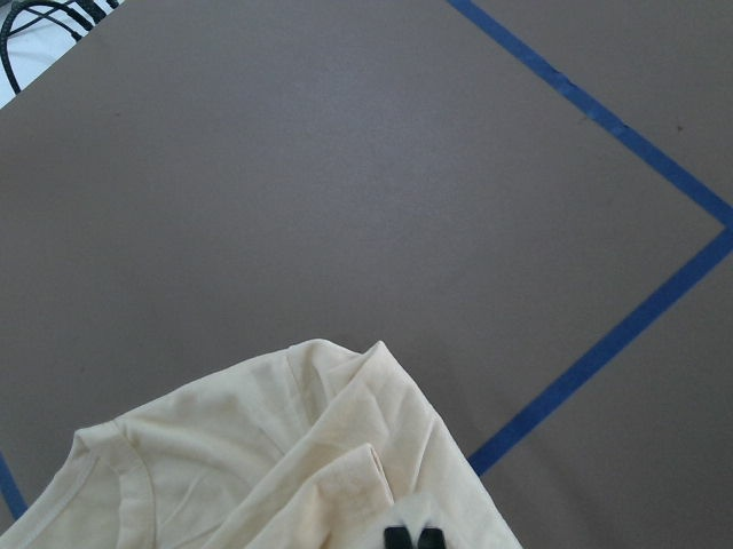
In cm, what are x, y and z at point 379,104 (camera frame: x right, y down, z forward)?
(0.7, -10.4, 32.7)

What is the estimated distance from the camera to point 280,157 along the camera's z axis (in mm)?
332

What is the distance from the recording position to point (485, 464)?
0.855 ft

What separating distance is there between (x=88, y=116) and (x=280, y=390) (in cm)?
25.0

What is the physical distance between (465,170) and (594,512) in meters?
0.186

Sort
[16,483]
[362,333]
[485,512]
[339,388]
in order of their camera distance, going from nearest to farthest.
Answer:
1. [485,512]
2. [339,388]
3. [362,333]
4. [16,483]

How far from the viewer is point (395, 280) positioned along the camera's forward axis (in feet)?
0.965

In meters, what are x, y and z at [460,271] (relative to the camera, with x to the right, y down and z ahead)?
(0.051, -0.001, 0.288)

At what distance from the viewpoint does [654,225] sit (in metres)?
0.272

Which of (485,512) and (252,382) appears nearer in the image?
(485,512)

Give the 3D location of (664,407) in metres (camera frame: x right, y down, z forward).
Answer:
(0.140, 0.064, 0.249)

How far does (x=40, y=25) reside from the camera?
1.825 feet

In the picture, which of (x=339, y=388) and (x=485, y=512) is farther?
(x=339, y=388)

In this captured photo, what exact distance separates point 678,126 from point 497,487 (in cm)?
21.2

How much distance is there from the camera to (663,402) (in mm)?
250

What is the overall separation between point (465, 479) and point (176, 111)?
11.53 inches

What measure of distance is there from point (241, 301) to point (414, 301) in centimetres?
10.2

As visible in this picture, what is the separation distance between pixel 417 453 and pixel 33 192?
31.4cm

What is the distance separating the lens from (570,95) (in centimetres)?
30.1

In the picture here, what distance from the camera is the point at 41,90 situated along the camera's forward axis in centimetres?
39.1

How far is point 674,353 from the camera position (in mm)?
254

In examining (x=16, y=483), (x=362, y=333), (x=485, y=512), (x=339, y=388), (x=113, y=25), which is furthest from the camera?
(x=113, y=25)

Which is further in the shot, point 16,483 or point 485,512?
point 16,483
